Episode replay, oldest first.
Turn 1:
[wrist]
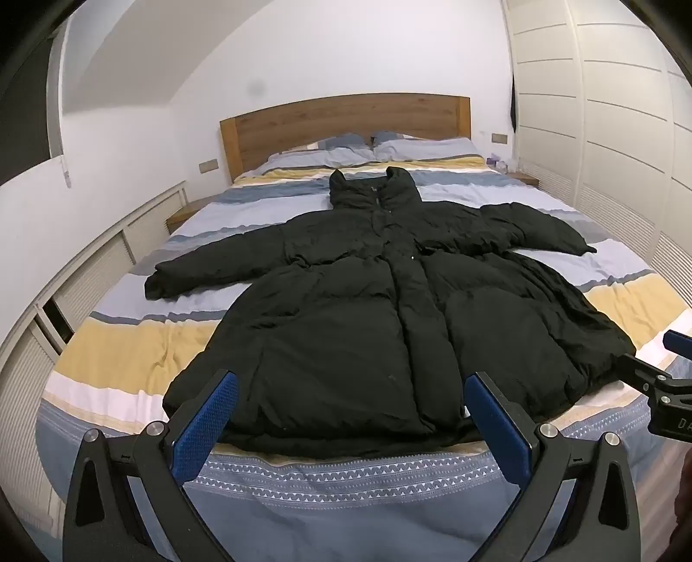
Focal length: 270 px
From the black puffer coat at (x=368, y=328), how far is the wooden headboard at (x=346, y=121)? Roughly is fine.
Approximately 1798 millimetres
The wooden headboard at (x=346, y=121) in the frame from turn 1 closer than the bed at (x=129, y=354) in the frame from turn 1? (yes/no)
No
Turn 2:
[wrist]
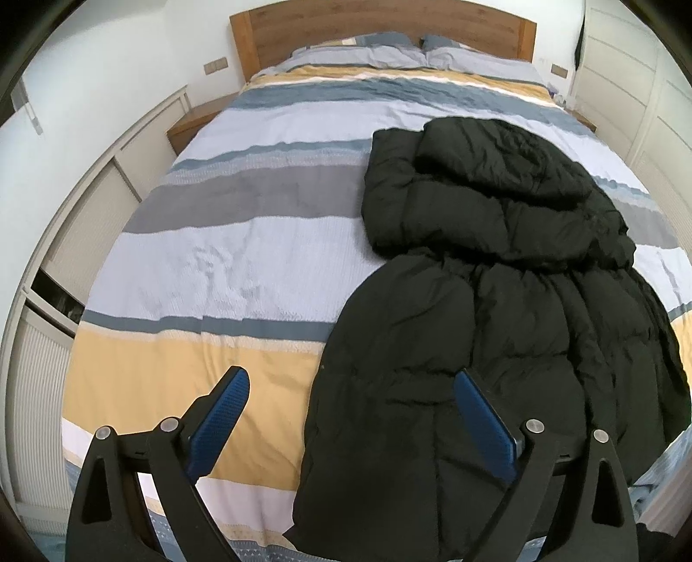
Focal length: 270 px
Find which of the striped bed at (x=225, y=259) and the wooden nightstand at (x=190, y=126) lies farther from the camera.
The wooden nightstand
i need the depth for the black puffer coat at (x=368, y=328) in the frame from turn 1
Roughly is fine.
Approximately 275 millimetres
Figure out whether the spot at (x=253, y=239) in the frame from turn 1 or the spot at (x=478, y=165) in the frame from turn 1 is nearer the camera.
The spot at (x=253, y=239) in the frame from turn 1
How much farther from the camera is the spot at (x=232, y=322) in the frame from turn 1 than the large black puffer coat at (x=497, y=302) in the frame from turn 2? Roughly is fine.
121 millimetres
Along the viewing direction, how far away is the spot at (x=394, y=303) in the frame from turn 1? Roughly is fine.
Approximately 329 millimetres
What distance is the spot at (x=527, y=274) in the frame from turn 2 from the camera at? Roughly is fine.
Approximately 257 millimetres
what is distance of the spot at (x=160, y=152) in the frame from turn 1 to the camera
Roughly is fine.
Approximately 1369 millimetres
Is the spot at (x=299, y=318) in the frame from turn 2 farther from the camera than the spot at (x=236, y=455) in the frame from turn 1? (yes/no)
Yes
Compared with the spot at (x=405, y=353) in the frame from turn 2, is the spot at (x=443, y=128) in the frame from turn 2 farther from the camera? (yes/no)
Yes
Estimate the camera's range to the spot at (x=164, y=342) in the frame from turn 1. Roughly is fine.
Approximately 380 millimetres
